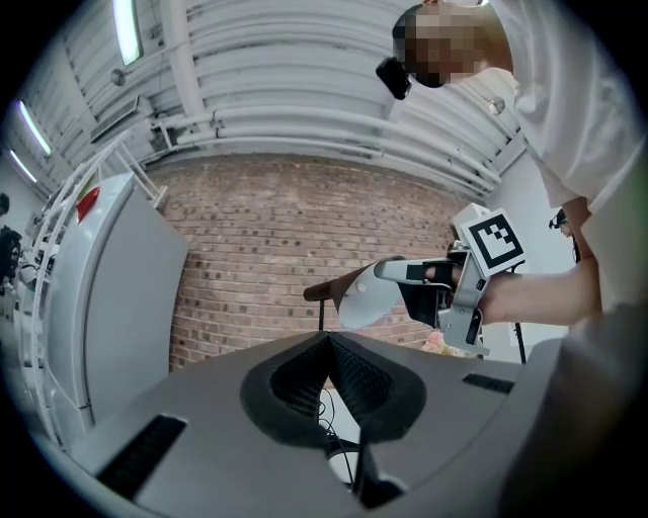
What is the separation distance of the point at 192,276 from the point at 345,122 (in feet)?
5.440

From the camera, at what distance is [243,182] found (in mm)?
1082

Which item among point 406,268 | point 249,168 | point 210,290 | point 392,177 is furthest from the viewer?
point 392,177

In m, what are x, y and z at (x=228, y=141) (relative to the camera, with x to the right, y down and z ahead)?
(-0.858, -1.018, 1.033)

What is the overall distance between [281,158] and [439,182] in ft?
6.243

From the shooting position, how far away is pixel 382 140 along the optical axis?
1.176 metres

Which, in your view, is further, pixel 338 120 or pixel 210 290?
pixel 338 120

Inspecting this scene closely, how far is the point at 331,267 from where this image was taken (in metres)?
0.908

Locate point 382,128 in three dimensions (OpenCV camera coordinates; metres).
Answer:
(0.501, -1.101, 1.056)

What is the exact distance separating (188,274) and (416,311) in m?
1.118

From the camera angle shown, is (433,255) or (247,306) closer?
(247,306)

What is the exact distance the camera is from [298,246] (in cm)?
93.1

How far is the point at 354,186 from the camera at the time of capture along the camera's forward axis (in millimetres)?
1231

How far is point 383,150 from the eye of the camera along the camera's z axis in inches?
49.86

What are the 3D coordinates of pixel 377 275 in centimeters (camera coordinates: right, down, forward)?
(7.9, 3.1, 22.1)

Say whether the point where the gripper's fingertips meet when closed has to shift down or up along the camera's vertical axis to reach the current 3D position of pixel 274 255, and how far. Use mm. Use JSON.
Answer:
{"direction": "up", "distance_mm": 51}

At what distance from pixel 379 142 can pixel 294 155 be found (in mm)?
812

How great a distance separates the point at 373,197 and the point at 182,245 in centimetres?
139.8

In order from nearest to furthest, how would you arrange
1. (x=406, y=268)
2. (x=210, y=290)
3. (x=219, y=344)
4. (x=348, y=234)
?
(x=406, y=268)
(x=219, y=344)
(x=210, y=290)
(x=348, y=234)

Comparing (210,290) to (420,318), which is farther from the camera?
(210,290)

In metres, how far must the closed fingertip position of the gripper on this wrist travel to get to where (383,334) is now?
0.857

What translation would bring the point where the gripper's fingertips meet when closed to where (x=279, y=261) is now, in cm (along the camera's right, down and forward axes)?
(-27.1, -1.5, 76.6)

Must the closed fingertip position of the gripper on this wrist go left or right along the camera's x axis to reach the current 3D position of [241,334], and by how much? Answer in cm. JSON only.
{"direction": "left", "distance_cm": 44.5}

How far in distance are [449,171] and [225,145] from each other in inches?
99.68

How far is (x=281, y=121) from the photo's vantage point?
1053 mm

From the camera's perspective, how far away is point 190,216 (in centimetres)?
90.0

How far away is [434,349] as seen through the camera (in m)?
0.310
